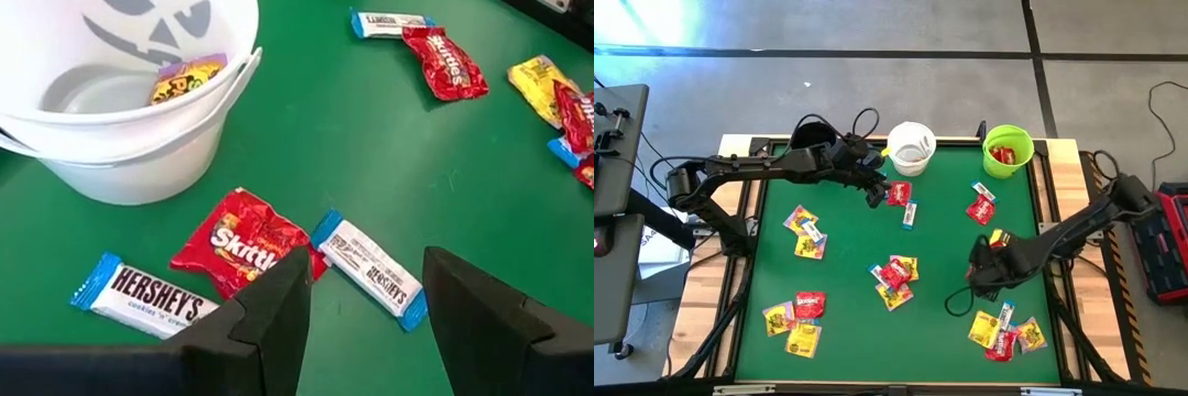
the white plastic pail near 104,85 up/down from approach axis (gripper frame): up: 1.4 inches
left or right from the jaws to the white plastic pail near 104,85: left
remaining TCP advance to the white plastic pail near 104,85: 7.6 inches
